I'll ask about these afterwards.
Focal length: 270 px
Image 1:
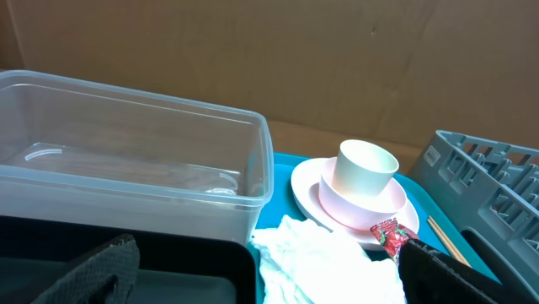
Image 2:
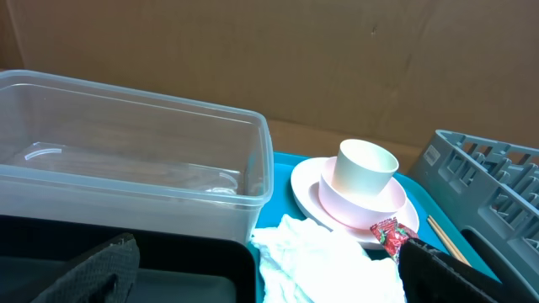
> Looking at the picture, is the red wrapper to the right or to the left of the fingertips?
Right.
